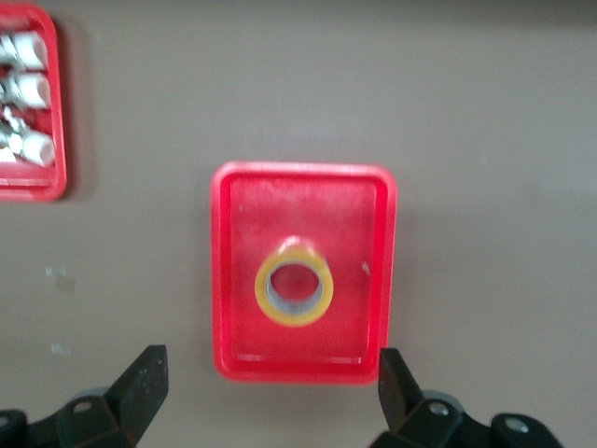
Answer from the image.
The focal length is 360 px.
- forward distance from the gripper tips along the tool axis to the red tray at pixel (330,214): 38.6 centimeters.
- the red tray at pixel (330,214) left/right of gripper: Right.
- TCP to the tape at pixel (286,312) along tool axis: 35.0 centimeters.
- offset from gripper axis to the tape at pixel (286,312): Left: 0.6 centimeters, down: 10.7 centimeters.
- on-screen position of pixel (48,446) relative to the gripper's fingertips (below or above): Below.
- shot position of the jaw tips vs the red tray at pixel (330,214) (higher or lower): Lower.
